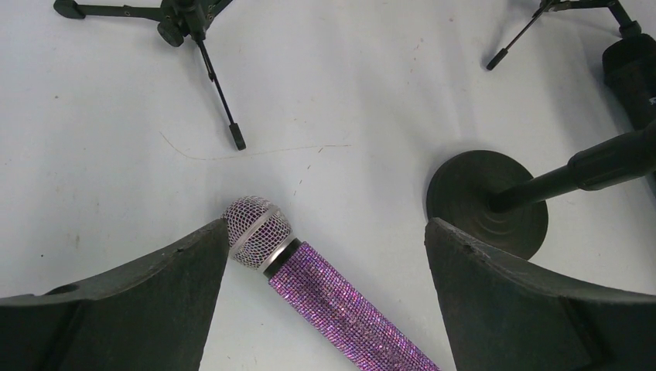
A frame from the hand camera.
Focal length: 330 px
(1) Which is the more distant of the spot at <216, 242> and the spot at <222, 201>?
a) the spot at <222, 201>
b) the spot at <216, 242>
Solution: a
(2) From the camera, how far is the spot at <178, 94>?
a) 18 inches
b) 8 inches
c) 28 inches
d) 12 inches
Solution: d
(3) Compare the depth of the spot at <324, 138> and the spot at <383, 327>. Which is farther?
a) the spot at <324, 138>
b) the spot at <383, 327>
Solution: a
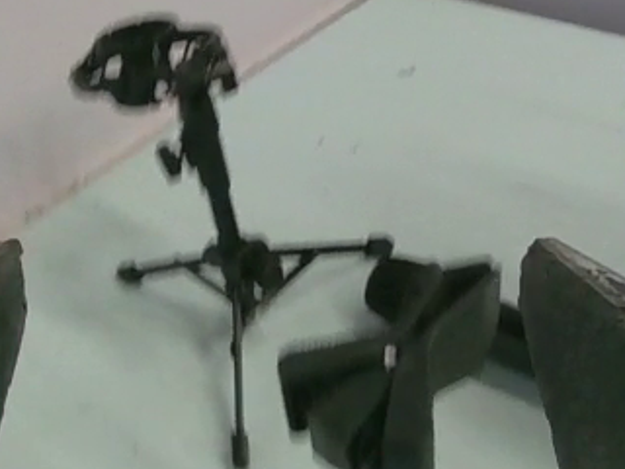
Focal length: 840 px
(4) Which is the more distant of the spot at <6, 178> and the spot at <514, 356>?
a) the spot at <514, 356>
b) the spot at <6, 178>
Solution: b
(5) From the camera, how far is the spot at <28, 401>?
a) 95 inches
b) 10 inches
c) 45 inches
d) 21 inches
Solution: d
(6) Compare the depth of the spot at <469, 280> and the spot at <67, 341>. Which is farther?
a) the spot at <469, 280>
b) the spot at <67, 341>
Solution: b
